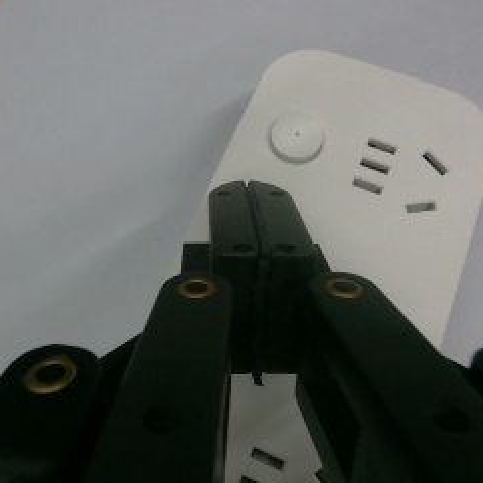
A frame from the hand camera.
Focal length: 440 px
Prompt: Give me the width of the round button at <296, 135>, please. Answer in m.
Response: That'd be about 0.014 m.

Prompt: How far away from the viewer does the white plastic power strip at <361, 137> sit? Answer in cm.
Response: Estimated at 12.1 cm.

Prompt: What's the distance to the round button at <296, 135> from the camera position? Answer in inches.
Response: 4.7 in or so.

